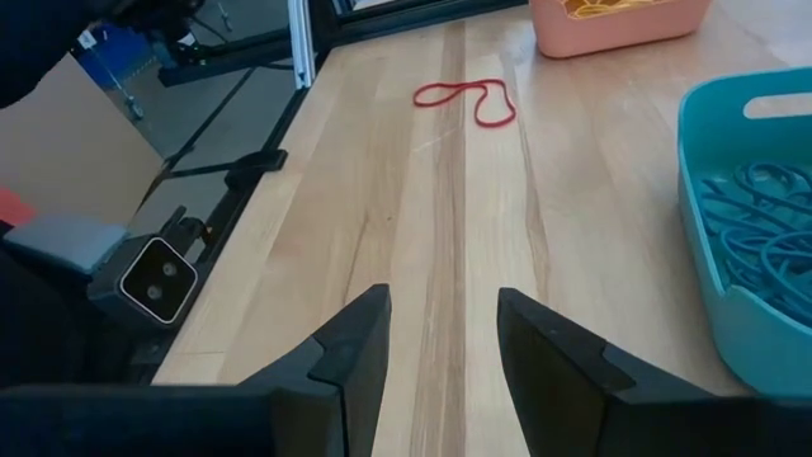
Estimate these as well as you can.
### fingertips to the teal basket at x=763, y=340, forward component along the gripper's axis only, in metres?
Roughly 0.020 m.

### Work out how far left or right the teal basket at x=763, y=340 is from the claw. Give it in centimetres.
10.9 cm right.

